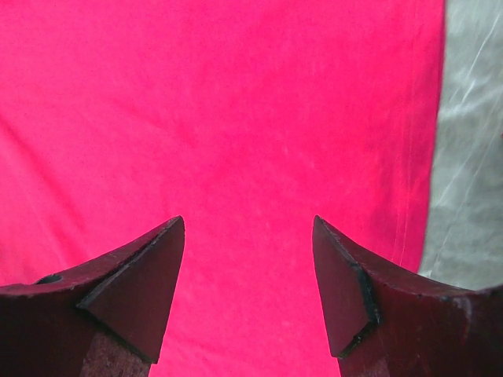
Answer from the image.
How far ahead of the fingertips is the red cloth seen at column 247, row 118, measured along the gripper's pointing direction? about 134 millimeters
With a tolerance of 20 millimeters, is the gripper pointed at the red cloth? no
